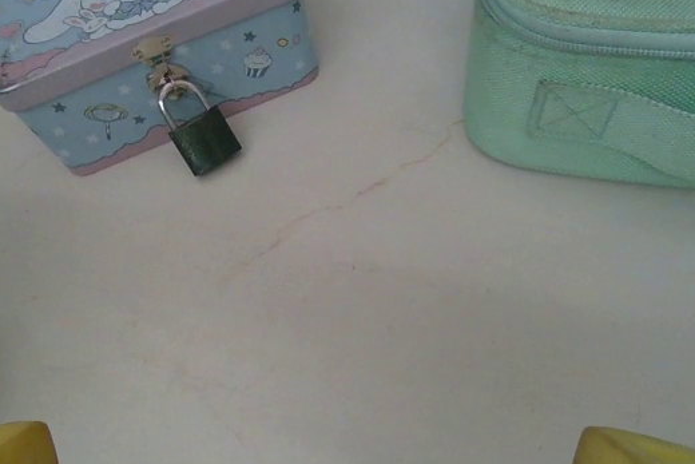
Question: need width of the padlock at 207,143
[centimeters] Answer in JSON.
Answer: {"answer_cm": 3}

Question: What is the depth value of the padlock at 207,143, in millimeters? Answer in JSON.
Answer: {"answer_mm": 295}

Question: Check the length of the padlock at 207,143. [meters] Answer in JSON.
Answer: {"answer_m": 0.05}

